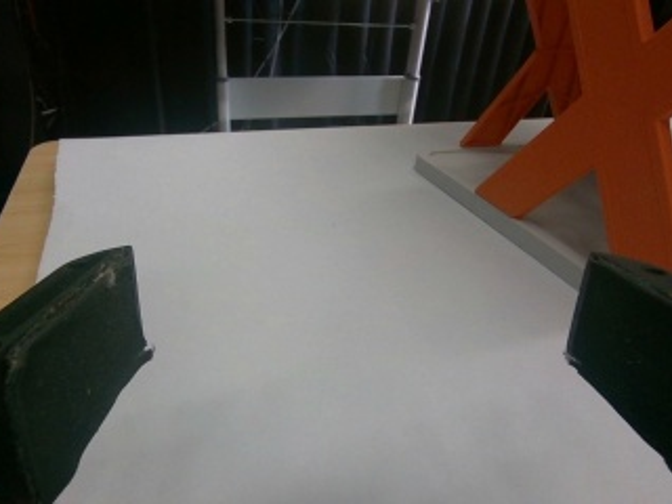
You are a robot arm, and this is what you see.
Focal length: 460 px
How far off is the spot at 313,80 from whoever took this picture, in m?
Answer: 1.661 metres
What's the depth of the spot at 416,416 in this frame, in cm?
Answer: 15.9 centimetres
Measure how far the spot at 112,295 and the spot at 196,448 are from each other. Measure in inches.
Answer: 3.2 inches
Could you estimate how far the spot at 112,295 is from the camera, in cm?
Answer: 8.0 centimetres
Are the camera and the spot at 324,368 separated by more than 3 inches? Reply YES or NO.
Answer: YES
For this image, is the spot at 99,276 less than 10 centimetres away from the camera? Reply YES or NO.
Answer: YES
